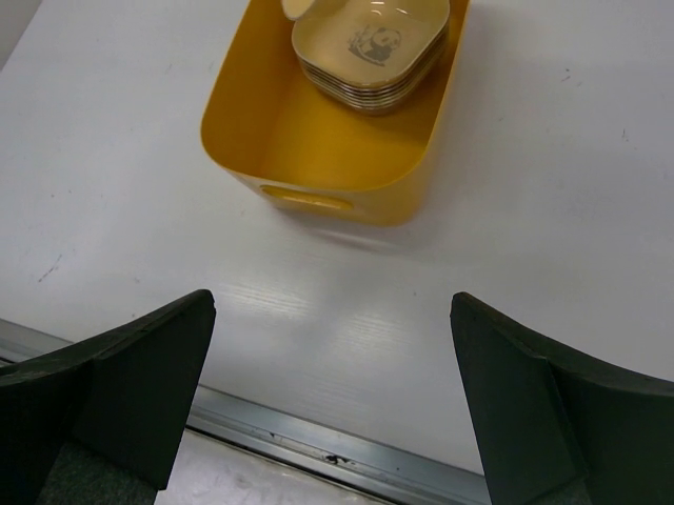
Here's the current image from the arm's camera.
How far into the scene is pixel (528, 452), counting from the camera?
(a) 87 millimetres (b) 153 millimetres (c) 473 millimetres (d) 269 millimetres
(a)
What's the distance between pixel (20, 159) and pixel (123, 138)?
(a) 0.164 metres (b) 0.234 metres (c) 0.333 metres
(a)
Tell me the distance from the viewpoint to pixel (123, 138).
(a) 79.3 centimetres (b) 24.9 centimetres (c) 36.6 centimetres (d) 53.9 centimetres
(d)
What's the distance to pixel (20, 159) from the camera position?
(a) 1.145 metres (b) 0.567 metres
(b)
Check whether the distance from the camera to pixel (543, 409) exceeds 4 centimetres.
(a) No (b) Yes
(b)
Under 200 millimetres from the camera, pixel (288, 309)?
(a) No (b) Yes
(a)
